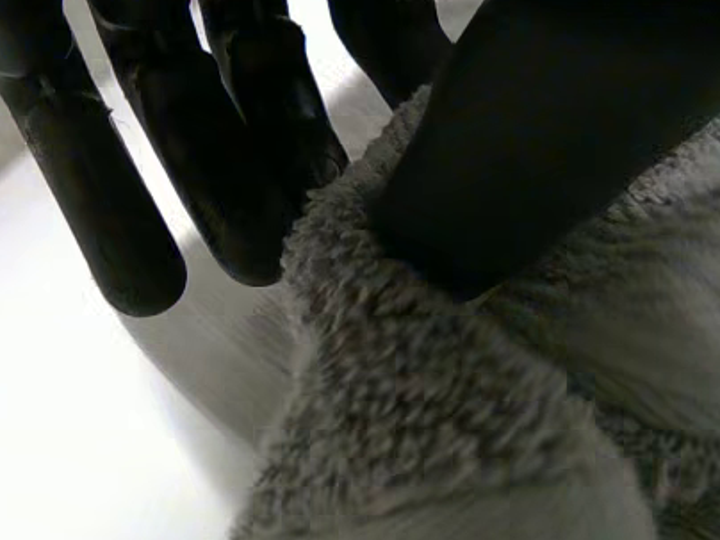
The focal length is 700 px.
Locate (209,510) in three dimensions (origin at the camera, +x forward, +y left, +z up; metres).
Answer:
(0.175, 0.038, -0.061)

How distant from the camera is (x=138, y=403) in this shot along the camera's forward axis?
0.226 meters

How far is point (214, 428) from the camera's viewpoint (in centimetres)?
19.8

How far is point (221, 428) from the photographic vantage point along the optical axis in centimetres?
19.7

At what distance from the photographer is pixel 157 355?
0.240 m

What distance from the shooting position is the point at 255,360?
0.697 ft

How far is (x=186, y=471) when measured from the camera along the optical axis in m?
0.190

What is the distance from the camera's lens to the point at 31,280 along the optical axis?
1.174 ft

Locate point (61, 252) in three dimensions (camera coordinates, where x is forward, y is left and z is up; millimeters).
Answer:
(363, 157, 9)

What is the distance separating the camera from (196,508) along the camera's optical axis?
17.7cm

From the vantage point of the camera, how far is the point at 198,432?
0.655 feet

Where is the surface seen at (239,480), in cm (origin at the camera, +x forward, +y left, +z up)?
(17.8, 3.1, -5.4)

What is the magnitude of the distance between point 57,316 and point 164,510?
15.7 centimetres
